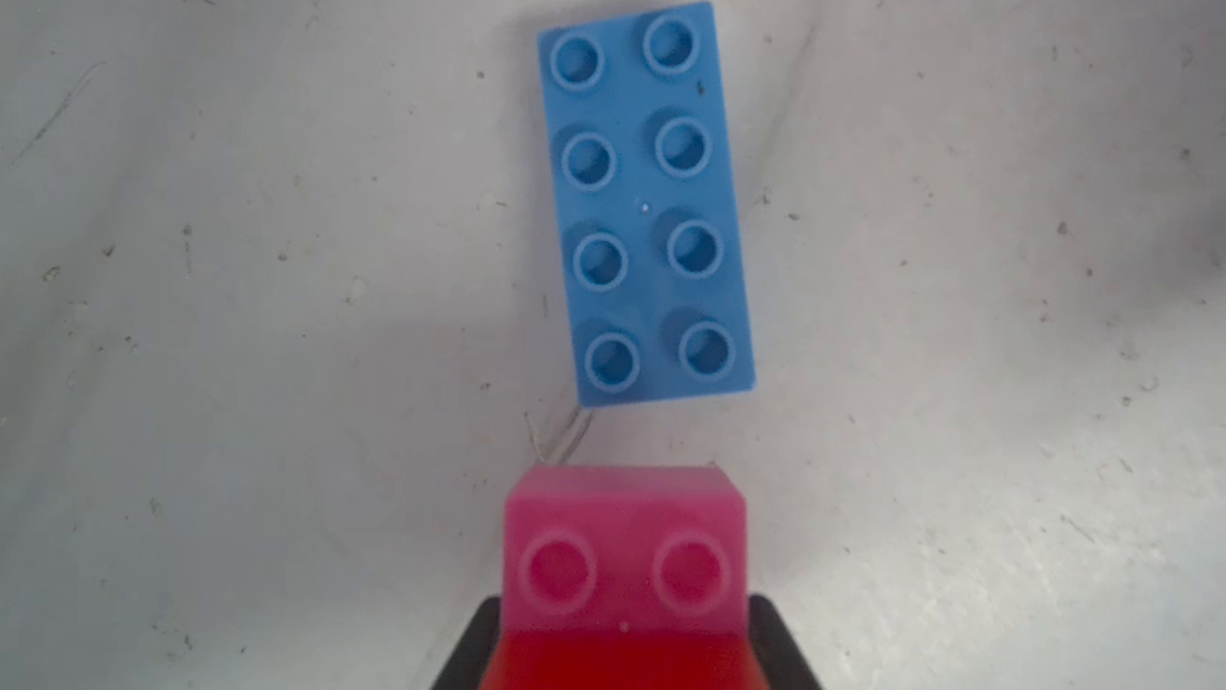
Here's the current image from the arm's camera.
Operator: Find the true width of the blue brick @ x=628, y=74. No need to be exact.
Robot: ~31 millimetres
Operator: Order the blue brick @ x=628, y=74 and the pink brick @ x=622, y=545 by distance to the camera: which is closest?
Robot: the pink brick
